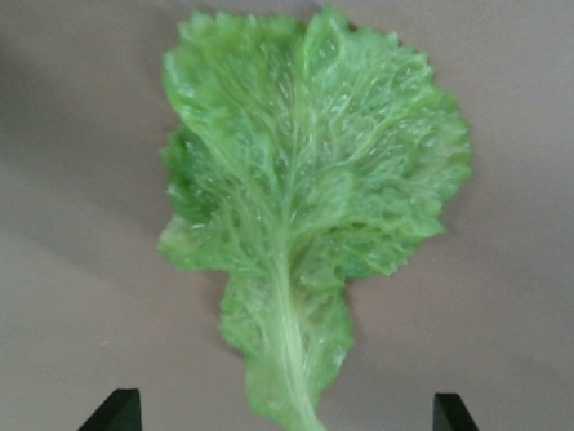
Tell me whether the jaws would still fall short of the green lettuce leaf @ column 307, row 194 once pushed 4 centimetres along their axis. (Y/N)
N

lateral offset of the green lettuce leaf from the gripper fingers? Answer in a sentence.
For the fingers to line up with the green lettuce leaf, the hand should shift 0.5 centimetres to the right.

Before grasping, in my camera's picture, do I need to go up or down to point straight at the green lettuce leaf? Answer in a sentence.
Per the wrist feed, pointing the jaws at the green lettuce leaf needs a move up.

